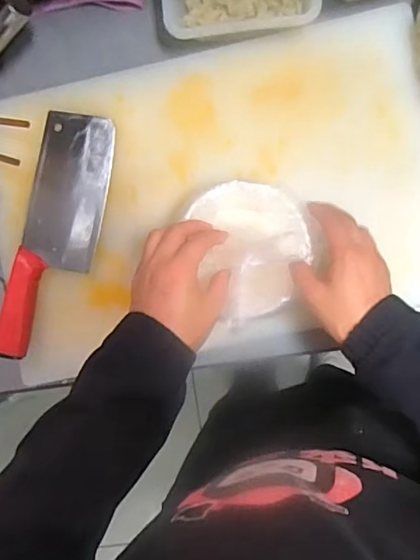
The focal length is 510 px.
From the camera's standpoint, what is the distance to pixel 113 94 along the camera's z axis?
622 millimetres

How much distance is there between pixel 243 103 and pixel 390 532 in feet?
1.602

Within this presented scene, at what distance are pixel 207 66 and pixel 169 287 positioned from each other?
0.305 metres

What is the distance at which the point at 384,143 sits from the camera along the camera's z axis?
0.575 m

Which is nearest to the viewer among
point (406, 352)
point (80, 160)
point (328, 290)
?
point (406, 352)

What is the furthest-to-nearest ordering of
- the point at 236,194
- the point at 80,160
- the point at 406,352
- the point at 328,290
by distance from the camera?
the point at 80,160 → the point at 236,194 → the point at 328,290 → the point at 406,352

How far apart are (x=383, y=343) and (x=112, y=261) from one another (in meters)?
0.343

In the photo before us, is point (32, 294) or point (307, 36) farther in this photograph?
point (32, 294)

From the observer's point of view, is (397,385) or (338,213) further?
(338,213)

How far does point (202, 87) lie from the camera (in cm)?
61.0

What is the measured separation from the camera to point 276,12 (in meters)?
0.571

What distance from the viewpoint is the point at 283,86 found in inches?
23.24

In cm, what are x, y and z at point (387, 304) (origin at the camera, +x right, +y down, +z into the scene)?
(16.3, 2.2, 45.4)

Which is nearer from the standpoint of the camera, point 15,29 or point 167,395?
point 167,395

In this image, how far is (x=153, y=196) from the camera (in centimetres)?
63.1

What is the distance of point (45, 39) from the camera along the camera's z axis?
2.109 feet

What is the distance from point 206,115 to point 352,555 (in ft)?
1.651

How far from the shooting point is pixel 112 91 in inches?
24.50

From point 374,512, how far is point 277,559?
0.255 feet

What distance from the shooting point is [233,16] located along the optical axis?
0.580m

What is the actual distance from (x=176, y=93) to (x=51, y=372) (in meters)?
0.369

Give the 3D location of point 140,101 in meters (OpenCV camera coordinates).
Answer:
(-0.083, -0.216, 0.619)

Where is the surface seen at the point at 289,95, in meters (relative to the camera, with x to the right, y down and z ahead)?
(0.094, -0.220, 0.591)
